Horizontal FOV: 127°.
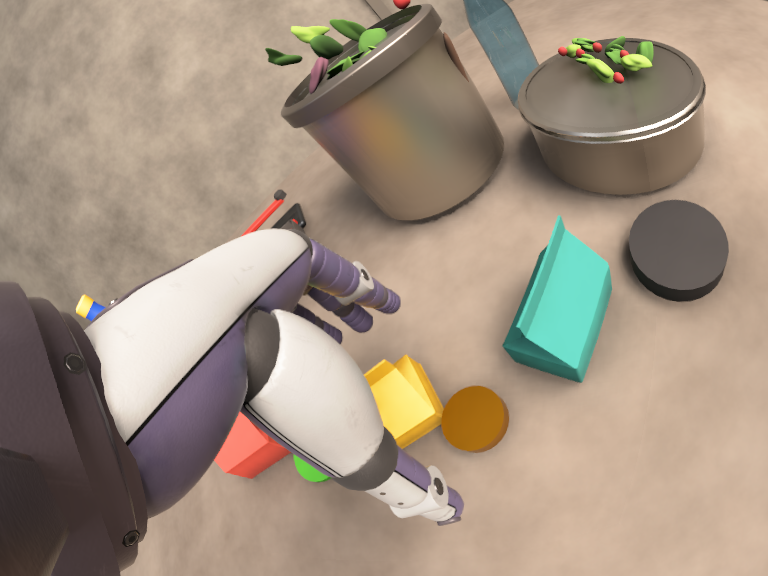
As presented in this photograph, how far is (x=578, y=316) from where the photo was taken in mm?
203

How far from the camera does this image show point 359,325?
0.725 ft

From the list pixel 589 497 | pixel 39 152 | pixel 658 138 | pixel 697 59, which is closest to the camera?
pixel 589 497

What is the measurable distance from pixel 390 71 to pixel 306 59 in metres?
1.082

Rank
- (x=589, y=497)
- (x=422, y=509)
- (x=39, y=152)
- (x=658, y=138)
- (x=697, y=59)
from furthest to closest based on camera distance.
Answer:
(x=39, y=152), (x=697, y=59), (x=658, y=138), (x=589, y=497), (x=422, y=509)

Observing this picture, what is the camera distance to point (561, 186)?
12.62 inches

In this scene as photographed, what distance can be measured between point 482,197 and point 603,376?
24.6 centimetres

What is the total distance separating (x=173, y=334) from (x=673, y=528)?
10.62 inches

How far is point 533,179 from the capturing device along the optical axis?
35.0 centimetres

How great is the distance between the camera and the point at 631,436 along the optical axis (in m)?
0.177

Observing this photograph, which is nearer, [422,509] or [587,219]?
[422,509]

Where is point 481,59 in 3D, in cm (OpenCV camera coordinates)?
(20.3, -47.5, 59.6)

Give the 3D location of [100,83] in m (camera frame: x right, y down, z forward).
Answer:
(-1.049, -0.757, 0.820)

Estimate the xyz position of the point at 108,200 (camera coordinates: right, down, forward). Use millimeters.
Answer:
(-1136, -361, 1086)

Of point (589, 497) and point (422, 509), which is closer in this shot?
point (422, 509)

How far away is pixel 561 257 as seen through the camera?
209 mm

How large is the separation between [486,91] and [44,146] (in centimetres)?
158.5

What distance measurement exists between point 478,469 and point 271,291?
221mm

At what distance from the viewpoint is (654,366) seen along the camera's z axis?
189mm

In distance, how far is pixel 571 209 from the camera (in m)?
0.300

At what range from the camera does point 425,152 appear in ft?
1.105

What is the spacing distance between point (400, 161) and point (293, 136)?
1083mm

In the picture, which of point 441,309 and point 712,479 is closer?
point 712,479
